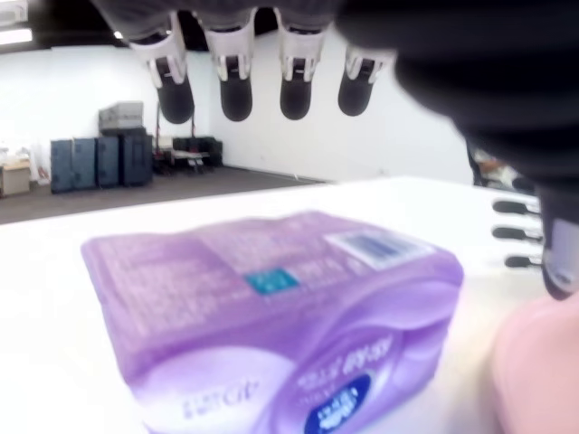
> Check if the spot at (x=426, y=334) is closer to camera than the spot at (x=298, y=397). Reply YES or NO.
NO.
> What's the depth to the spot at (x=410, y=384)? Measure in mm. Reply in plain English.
Approximately 125 millimetres.
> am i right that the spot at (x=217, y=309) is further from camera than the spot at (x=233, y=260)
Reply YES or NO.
NO.
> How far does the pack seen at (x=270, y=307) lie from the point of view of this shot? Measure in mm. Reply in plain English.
It's roughly 85 millimetres from the lens.
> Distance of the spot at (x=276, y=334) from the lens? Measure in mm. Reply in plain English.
Somewhere near 79 millimetres.
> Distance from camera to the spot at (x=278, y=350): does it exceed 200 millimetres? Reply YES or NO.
NO.
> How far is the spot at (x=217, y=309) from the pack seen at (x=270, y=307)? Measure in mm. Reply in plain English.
About 12 millimetres apart.
